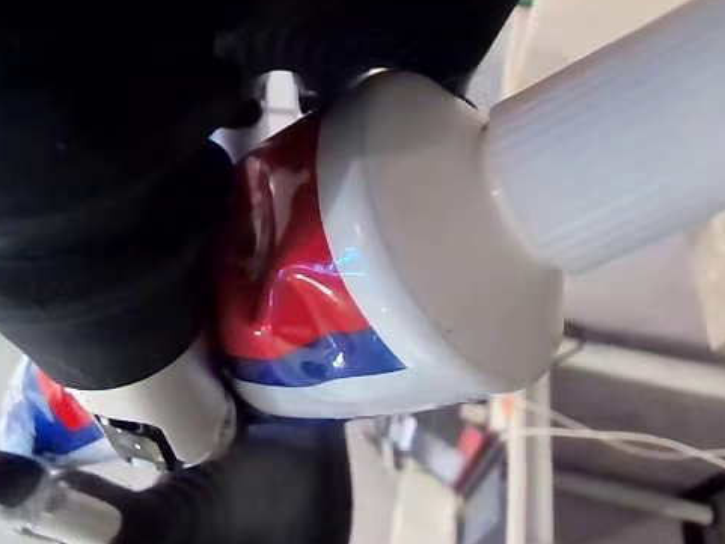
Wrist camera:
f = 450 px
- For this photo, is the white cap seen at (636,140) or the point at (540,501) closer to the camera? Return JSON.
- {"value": "white cap seen at (636,140)"}
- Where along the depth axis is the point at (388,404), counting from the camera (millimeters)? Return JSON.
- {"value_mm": 76}
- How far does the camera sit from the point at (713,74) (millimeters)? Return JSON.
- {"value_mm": 59}
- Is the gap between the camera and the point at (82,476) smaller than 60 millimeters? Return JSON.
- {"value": false}
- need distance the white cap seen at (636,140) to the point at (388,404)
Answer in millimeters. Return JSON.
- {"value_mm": 51}
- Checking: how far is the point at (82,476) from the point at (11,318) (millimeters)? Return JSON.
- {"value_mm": 108}
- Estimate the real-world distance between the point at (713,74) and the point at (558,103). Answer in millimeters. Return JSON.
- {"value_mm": 17}
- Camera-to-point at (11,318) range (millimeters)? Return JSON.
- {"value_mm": 60}
